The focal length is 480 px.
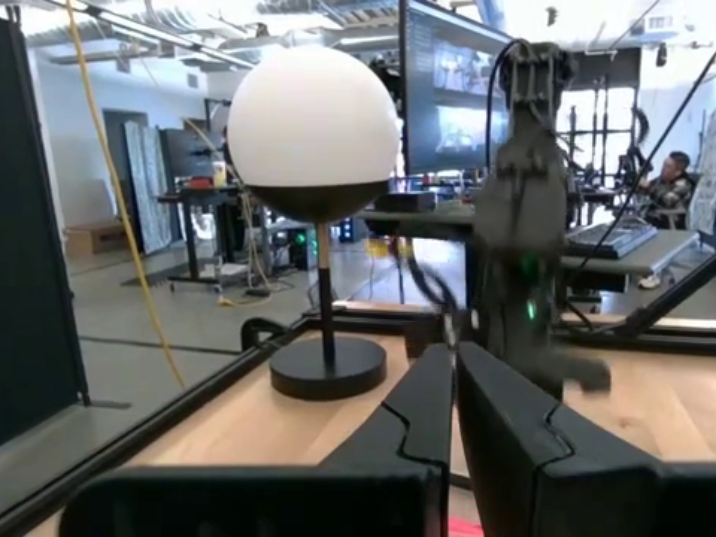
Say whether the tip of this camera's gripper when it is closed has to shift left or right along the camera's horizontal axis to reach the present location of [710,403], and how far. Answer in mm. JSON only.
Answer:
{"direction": "right", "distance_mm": 391}

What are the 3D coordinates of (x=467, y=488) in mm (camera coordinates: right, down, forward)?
(95, 190, 406)

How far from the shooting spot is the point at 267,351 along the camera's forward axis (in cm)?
73.9

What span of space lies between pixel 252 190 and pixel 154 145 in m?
5.25

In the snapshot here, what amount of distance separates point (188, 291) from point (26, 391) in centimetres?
245.2

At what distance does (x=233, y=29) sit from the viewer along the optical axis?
5.05 m

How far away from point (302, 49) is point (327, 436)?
42.0 cm

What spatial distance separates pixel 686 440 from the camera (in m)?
0.45

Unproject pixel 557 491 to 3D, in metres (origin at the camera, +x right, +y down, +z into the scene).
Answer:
(0.023, 0.026, 0.053)

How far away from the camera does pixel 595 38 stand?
4411 millimetres

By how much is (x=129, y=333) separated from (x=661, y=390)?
387.5cm

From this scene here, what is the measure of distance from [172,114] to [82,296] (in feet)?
7.00

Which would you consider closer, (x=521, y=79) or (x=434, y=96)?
(x=521, y=79)

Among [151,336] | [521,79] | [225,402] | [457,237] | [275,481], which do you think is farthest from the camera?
[151,336]

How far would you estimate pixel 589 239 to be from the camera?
1060 mm

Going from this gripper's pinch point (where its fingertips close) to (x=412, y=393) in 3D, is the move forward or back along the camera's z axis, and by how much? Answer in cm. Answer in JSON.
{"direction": "back", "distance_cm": 2.9}

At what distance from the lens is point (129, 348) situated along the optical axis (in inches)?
137.90

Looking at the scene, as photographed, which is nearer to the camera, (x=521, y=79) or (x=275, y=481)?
(x=275, y=481)

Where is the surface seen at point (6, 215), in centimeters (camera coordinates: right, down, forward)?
(-163.2, -24.7, 240.3)

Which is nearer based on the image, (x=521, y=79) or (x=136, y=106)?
(x=521, y=79)

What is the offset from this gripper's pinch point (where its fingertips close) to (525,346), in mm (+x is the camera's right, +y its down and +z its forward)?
(103, 38, 238)

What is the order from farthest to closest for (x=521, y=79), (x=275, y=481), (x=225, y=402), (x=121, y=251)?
(x=121, y=251), (x=225, y=402), (x=521, y=79), (x=275, y=481)

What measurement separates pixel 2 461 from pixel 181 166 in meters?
3.31

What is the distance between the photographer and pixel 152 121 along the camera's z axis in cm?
535.4

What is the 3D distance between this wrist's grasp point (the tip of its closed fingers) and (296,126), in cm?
45.8

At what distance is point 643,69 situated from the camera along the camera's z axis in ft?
14.32

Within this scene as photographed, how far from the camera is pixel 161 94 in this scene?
5.38 m
